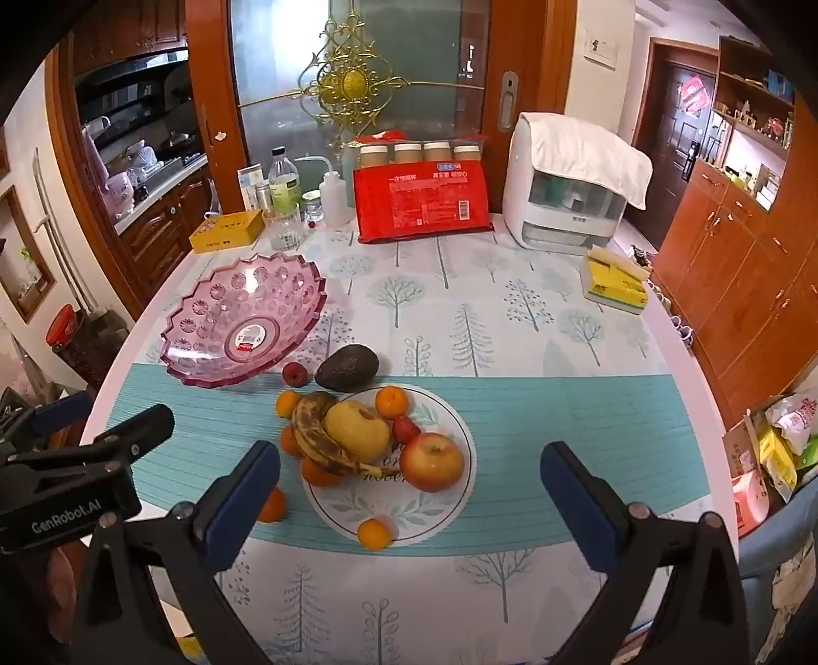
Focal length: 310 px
Where along the depth axis is the banana, counting from the camera, in cm? Leave out the unit.
28.3

Where along the depth axis is the avocado, counting from the camera, in cm? Leave out the unit.
37.3

Where along the depth axis is the red package at (402,201), counting from the camera, in cm? Leave out the unit.
56.7

Where along the depth axis is the yellow fruit at (373,534), counting from the camera, in cm? Leave out the unit.
26.9

